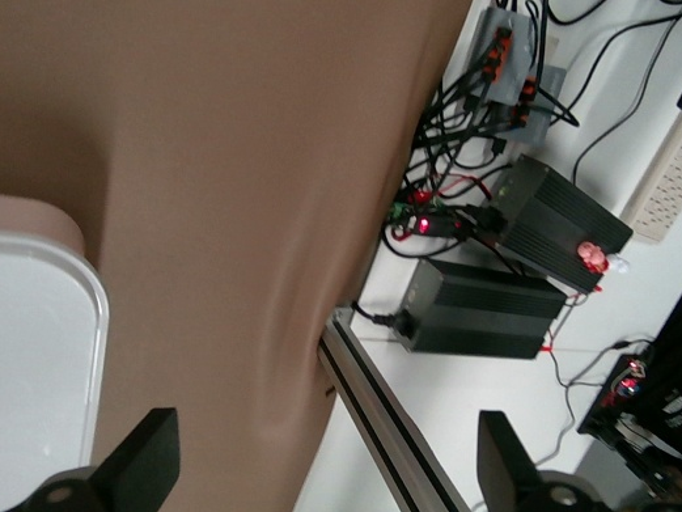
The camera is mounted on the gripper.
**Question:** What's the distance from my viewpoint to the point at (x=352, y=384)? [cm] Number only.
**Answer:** 56.0

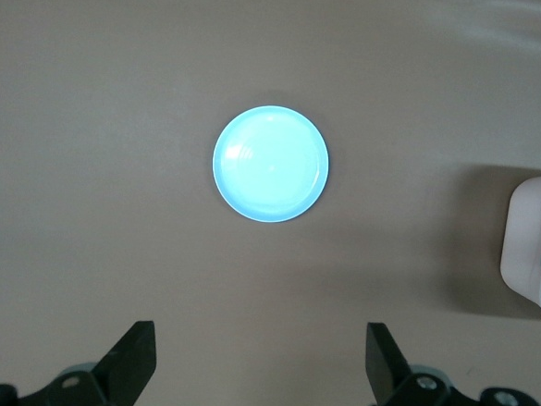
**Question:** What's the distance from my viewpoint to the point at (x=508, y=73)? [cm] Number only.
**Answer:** 57.8

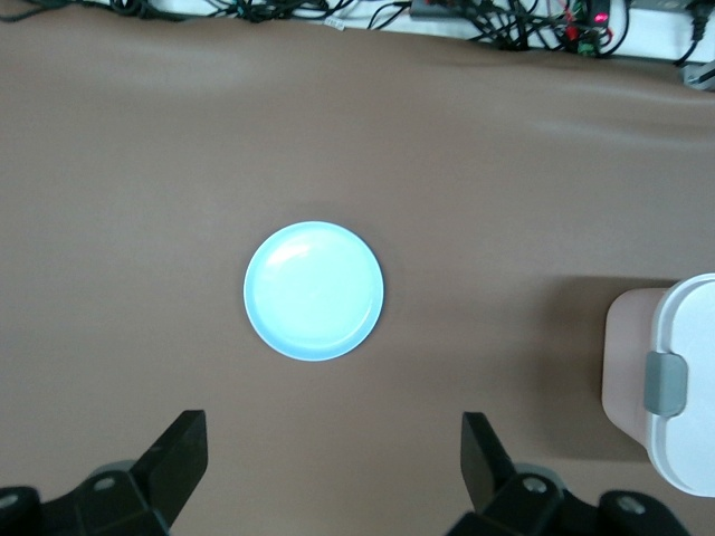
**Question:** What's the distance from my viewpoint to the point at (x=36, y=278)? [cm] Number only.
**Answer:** 59.0

